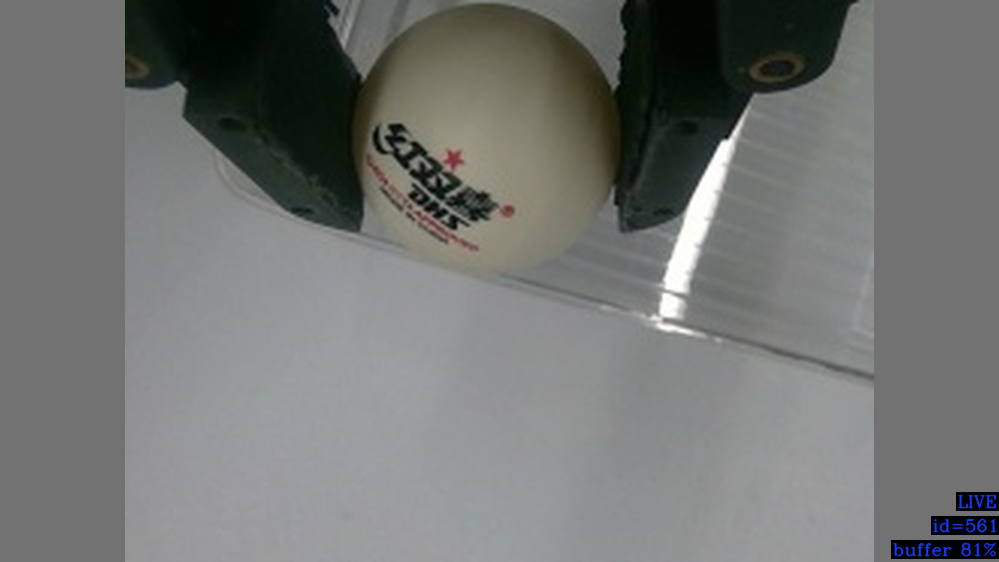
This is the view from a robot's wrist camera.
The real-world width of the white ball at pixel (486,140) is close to 3 centimeters.
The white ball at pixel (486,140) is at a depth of 7 centimeters.
